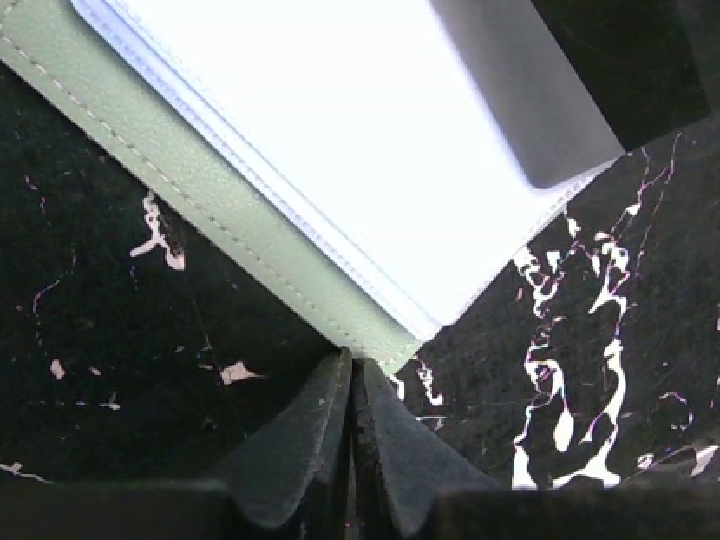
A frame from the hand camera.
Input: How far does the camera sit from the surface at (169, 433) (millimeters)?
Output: 139 mm
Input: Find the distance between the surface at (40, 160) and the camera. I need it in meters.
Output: 0.109 m
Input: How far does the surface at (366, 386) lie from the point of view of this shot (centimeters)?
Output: 12.2 cm
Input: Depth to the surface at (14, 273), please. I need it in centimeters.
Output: 11.4 cm
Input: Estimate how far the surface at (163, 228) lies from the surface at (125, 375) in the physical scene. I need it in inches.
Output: 1.2 in
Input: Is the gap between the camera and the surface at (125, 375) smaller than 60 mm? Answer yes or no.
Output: No
